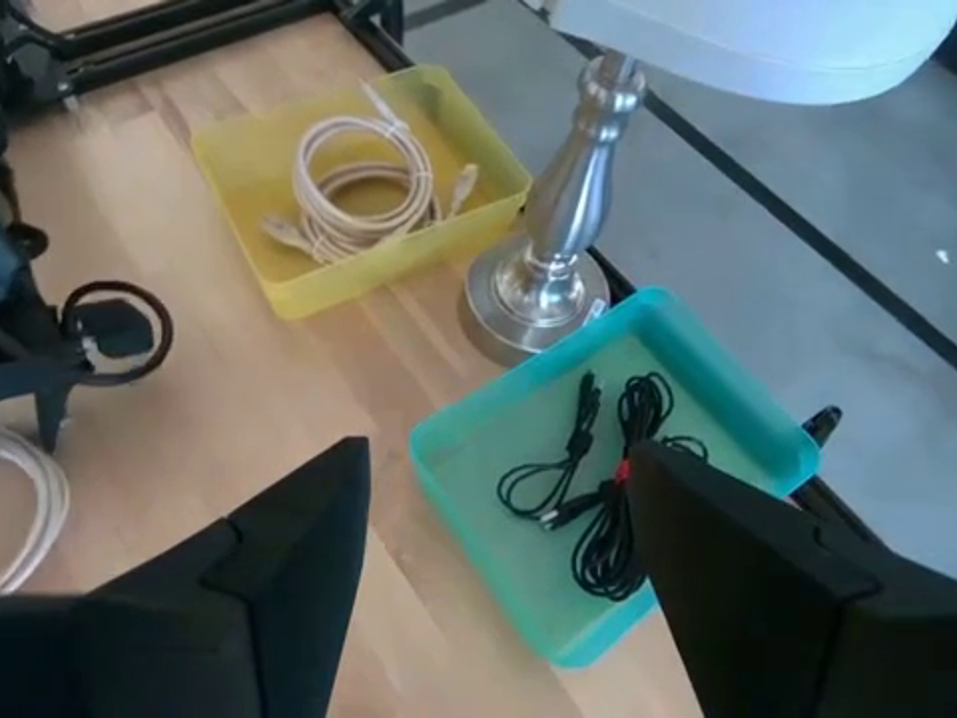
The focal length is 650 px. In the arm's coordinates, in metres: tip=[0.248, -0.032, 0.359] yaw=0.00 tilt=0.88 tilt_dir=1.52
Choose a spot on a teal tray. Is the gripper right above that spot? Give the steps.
Teal tray: pixel (503, 427)
Where the gripper would land: (424, 660)
Error right in the image: about 0.060 m
Error up in the image: about 0.173 m
Image right, in the arm's axes = (cos(yaw), sin(yaw)) = (cos(0.00), sin(0.00)) = (1.000, 0.000)
Image up, in the arm's axes = (-sin(yaw), cos(yaw)) = (0.000, 1.000)
Move = error right * image right + error up * image up = 0.060 * (1.000, 0.000) + 0.173 * (0.000, 1.000) = (0.060, 0.173) m
Target = tip + move = (0.248, -0.032) + (0.060, 0.173) = (0.308, 0.141) m
Length of the move = sqrt(0.060^2 + 0.173^2) = 0.183 m
Lined up (within 0.02 m)? 0.183 >= 0.02, so no
